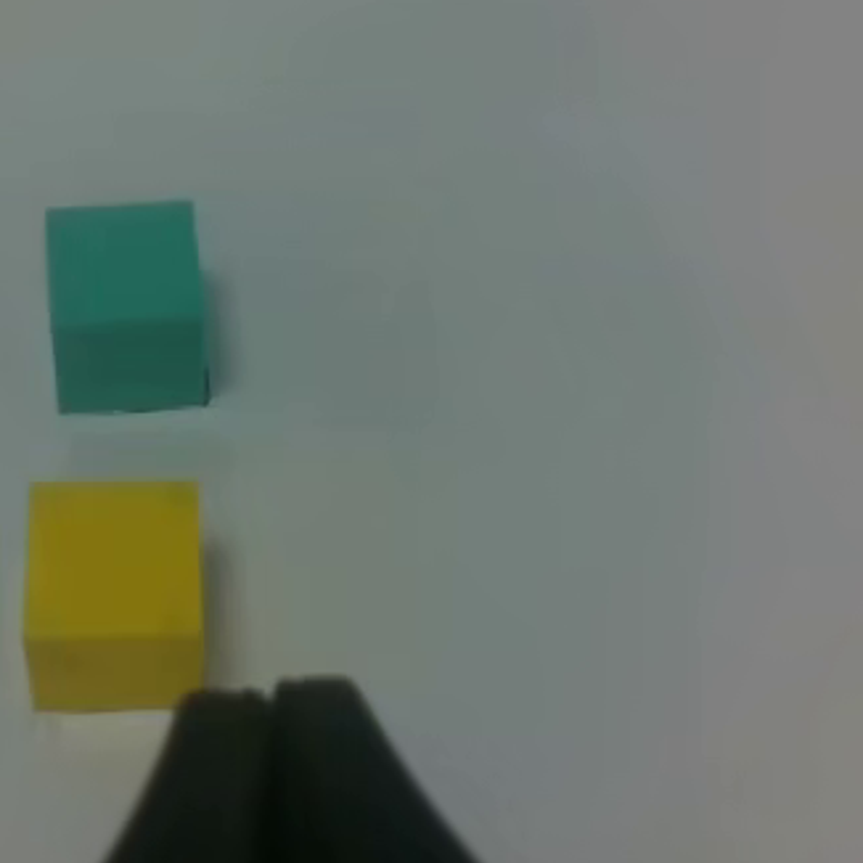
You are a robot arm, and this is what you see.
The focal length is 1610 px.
1. Quick check: fingertips to the teal cube at <131, 348>, along the approach axis, how far (millimetres)?
289
2. Looking at this frame, how far are the fingertips from the yellow cube at <112, 607> (millimetres)?
243
3. Check: the teal cube at <131, 348> lies to the left of the end effector?
Yes
